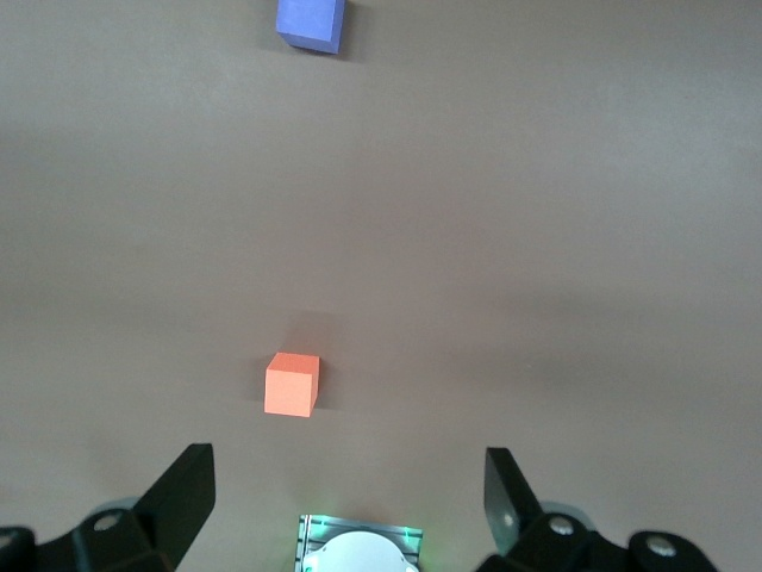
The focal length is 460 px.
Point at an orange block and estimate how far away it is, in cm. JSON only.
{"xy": [292, 384], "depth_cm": 59.4}
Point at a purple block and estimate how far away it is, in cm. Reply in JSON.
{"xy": [311, 24], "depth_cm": 48.0}
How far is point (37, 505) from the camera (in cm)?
72.6
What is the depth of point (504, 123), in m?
0.559
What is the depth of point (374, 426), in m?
0.674
